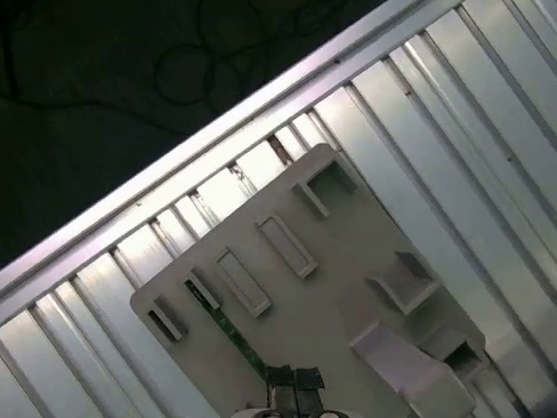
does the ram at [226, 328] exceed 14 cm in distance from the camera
yes
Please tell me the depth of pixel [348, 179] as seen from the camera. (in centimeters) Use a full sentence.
Relative to the camera, pixel [348, 179] sits at a depth of 34.2 cm.
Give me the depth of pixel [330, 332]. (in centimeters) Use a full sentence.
Seen from the camera, pixel [330, 332] lies at a depth of 36.4 cm.
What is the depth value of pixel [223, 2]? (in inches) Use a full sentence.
Along the camera's viewing axis, pixel [223, 2] is 47.6 in out.
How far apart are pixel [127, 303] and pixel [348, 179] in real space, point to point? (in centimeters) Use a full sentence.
The actual distance between pixel [127, 303] and pixel [348, 179] is close to 20.2 cm.
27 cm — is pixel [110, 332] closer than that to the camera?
no
